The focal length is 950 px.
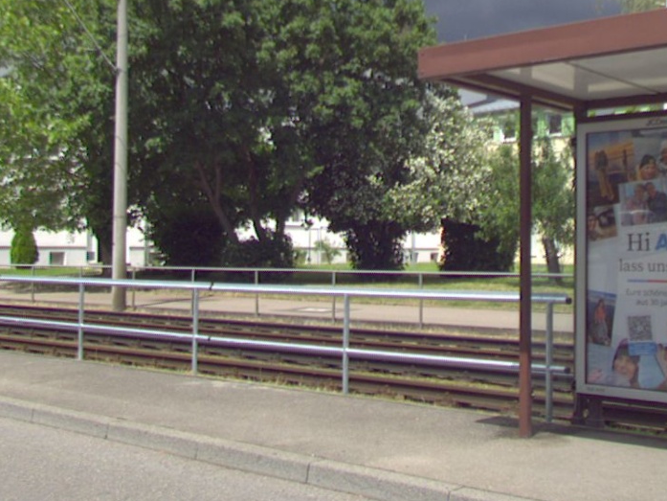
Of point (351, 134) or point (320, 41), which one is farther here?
point (351, 134)

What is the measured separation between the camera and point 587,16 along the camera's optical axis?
492 centimetres

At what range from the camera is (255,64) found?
25.2m

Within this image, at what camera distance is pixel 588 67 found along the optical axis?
22.1 ft

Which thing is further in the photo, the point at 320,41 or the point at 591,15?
the point at 320,41

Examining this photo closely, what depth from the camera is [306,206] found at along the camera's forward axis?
107 ft

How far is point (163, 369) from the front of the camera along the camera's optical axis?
1198 centimetres

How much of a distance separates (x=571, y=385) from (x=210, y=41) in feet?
57.0

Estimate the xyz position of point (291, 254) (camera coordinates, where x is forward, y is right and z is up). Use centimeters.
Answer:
(2868, -127, -9)

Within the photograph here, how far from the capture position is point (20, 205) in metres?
28.9

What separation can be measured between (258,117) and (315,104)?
159 centimetres

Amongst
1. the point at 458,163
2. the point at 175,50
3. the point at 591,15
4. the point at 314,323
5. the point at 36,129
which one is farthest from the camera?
the point at 458,163

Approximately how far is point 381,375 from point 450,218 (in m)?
16.1

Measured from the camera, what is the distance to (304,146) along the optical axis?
2718cm

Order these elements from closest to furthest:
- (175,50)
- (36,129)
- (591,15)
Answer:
1. (591,15)
2. (175,50)
3. (36,129)

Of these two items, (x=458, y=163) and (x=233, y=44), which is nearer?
(x=233, y=44)

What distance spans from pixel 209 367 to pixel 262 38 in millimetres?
15237

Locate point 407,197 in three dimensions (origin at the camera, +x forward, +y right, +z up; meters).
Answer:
(26.13, 2.03, 1.41)

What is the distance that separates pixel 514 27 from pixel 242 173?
26.1 m

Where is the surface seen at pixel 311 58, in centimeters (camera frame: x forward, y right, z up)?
(2725, -63, 534)

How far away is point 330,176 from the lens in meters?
32.2

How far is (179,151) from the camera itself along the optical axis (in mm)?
26376

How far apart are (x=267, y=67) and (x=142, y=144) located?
601 centimetres
